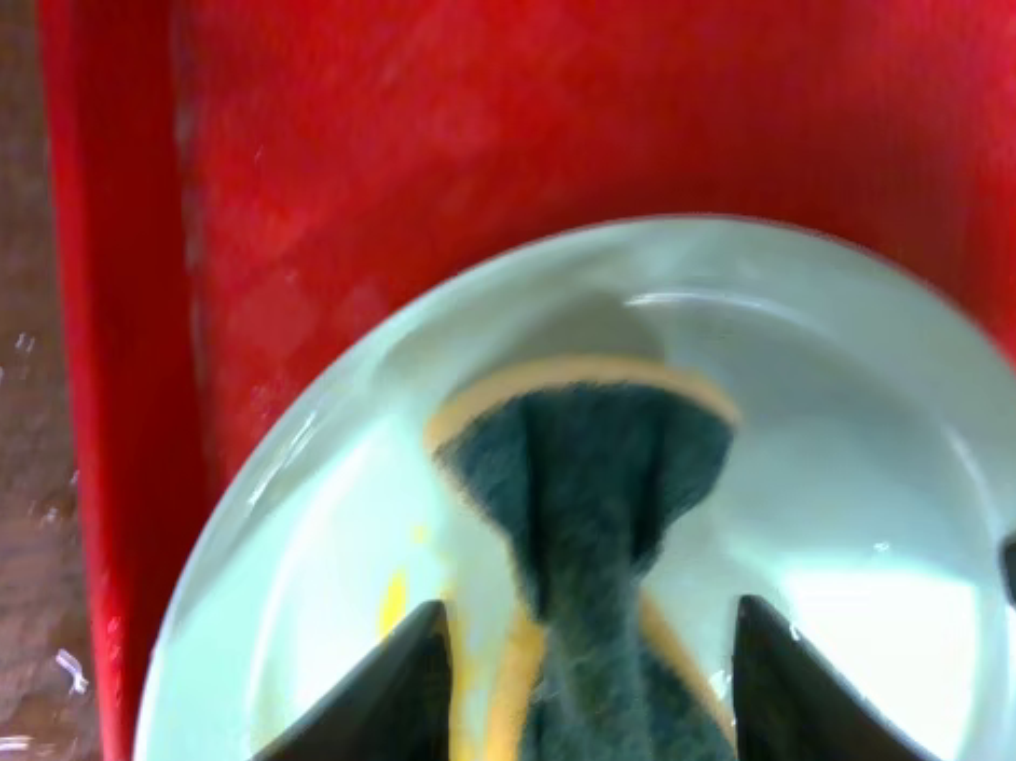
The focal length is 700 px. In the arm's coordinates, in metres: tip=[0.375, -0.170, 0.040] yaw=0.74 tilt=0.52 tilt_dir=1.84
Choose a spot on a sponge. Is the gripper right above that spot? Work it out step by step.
Sponge: at (585, 486)
Going straight down, the gripper lands at: (556, 592)
Offset right in the image ≈ 0.005 m
Offset up in the image ≈ 0.017 m
Image right, in the arm's axes = (cos(yaw), sin(yaw)) = (cos(0.74), sin(0.74)) = (0.738, 0.674)
Image up, in the arm's axes = (-sin(yaw), cos(yaw)) = (-0.674, 0.738)
Move = offset right * image right + offset up * image up = 0.005 * (0.738, 0.674) + 0.017 * (-0.674, 0.738) = (-0.008, 0.016) m
Target = tip + move = (0.375, -0.170) + (-0.008, 0.016) = (0.367, -0.154) m
Distance to move = sqrt((-0.008)^2 + 0.016^2) = 0.018 m
Lined up (within 0.02 m)? 0.018 < 0.02, so yes
